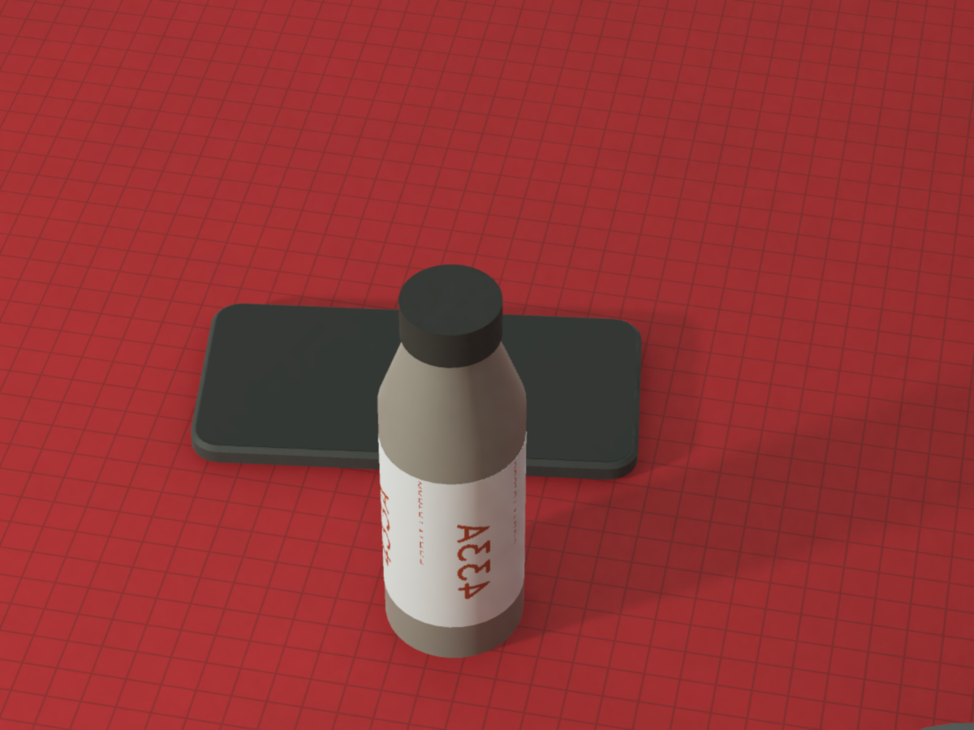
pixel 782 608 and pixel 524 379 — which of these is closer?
pixel 782 608

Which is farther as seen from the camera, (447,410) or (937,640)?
(937,640)

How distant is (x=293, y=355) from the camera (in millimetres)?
969

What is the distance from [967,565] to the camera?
911 mm

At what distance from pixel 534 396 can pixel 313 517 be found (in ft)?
0.289

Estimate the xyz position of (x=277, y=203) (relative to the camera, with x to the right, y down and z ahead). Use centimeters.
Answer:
(-7.7, -6.0, 103.9)

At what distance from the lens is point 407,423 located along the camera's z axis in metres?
0.819

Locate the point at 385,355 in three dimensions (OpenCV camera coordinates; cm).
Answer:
(-3.5, -0.3, 96.9)

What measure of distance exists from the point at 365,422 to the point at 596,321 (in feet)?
0.307

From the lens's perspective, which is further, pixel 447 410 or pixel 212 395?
pixel 212 395

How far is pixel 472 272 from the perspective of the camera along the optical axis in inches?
32.04

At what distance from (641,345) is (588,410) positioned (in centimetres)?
3.9

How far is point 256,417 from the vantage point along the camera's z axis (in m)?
0.948

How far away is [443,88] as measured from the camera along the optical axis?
1.087 meters

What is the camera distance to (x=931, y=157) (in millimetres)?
1058

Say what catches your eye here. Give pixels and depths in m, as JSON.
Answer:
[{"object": "bottle", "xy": [452, 468], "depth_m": 0.823}]

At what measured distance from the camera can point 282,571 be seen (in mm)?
910

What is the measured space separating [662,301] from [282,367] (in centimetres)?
14.0
